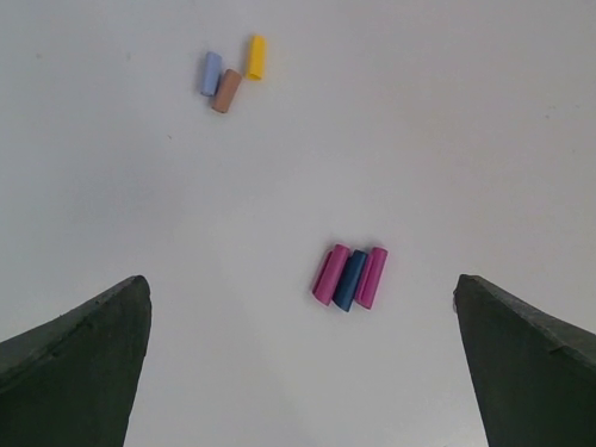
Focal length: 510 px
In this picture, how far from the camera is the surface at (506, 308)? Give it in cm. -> 11.3 cm
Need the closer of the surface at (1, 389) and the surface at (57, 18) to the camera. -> The surface at (1, 389)
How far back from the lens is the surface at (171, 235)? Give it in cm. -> 37.2 cm
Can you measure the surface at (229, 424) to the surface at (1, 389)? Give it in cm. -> 29.5 cm
